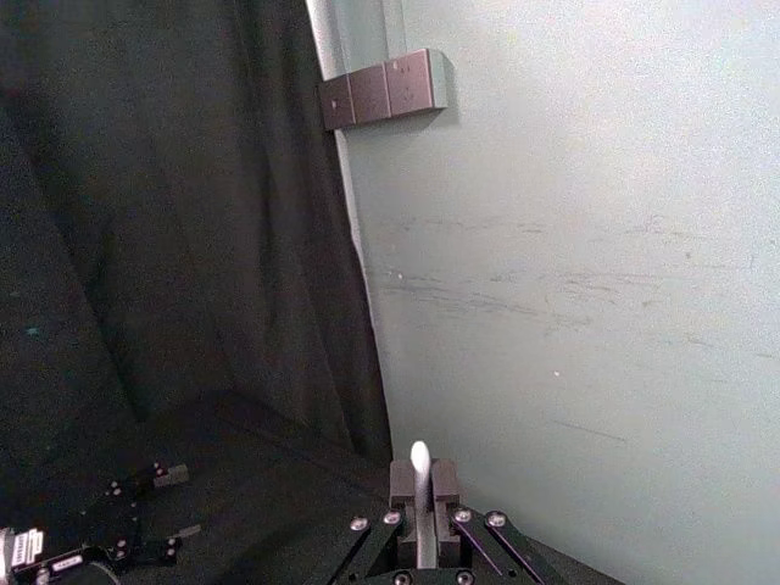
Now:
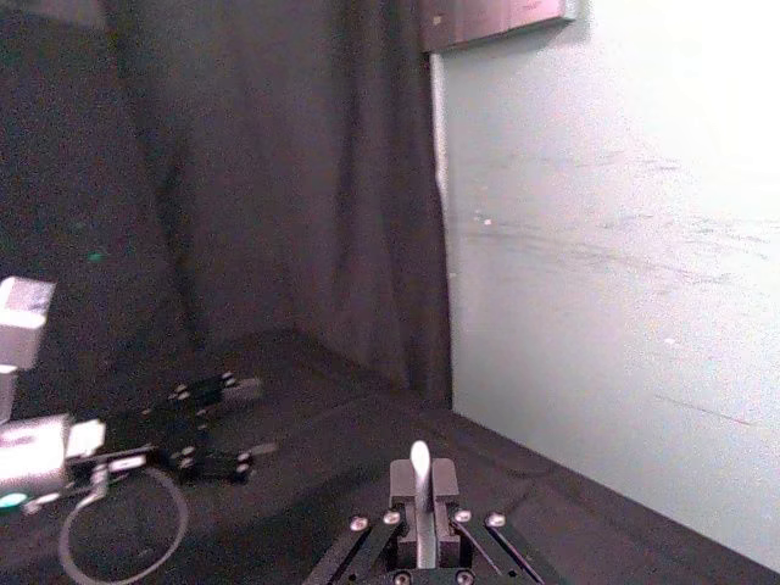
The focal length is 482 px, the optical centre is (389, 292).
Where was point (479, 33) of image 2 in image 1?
[371, 116]
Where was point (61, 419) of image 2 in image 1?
[4, 534]
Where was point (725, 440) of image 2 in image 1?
[608, 455]
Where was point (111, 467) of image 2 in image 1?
[52, 568]
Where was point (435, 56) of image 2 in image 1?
[338, 132]
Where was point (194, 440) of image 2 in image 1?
[126, 534]
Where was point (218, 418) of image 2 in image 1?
[160, 491]
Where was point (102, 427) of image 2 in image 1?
[42, 534]
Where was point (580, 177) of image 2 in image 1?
[469, 237]
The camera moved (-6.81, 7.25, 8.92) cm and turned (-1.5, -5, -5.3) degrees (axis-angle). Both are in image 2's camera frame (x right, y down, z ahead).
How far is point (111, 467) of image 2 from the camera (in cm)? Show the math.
Same point in image 1: (52, 568)
Lens distortion: small
Corrected for the turn = (52, 568) rotated by (1.5, 5, 5.3) degrees = (94, 509)
Shift in y = 509 - 467 = 42 px
Pixels from centre = 509 - 292 = 217 px
Depth = (focal length * move down - pixels from centre * move ahead) / shift = (482 * 7.25 - 217 * 8.92) / 42 = (3494.5 - 1935.64) / 42 = 1558.86 / 42 = 37.1 cm
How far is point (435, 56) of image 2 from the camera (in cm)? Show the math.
Same point in image 1: (338, 132)
Lens distortion: small
Corrected for the turn = (338, 132) rotated by (1.5, 5, 5.3) degrees = (396, 116)
Shift in y = 116 - 56 = 60 px
Pixels from centre = 116 - 292 = -176 px
Depth = (focal length * move down - pixels from centre * move ahead) / shift = (482 * 7.25 - (-176) * 8.92) / 60 = (3494.5 - (-1569.92)) / 60 = 5064.42 / 60 = 84.4 cm
